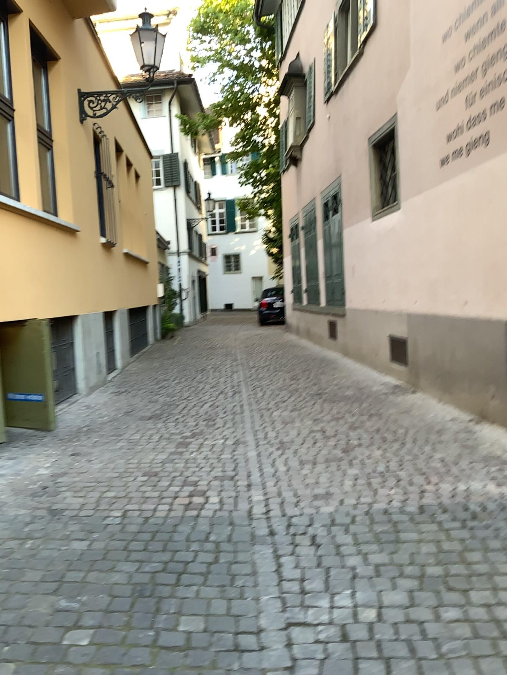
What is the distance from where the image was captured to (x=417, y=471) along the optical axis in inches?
149

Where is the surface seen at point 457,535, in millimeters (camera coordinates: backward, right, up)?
(-2865, 1035, -1040)

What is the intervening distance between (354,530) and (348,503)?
0.36 meters

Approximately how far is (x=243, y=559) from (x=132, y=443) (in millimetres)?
2188

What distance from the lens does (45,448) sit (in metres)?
4.55

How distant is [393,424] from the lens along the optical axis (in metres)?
4.88

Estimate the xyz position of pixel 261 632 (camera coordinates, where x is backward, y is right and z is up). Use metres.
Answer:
(-2.18, 0.03, -1.17)

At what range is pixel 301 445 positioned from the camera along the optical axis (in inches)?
178

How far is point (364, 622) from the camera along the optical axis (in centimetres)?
220

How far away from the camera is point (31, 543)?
290cm

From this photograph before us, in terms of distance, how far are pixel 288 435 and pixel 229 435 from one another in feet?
1.66

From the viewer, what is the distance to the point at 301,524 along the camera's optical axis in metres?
3.13

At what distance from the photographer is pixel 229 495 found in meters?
3.58

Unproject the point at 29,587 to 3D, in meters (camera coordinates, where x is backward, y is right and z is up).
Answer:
(-2.46, -0.97, -1.12)

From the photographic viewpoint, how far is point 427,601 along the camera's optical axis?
2.32 m

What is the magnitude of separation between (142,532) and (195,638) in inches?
38.1

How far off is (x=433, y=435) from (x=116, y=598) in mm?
2960
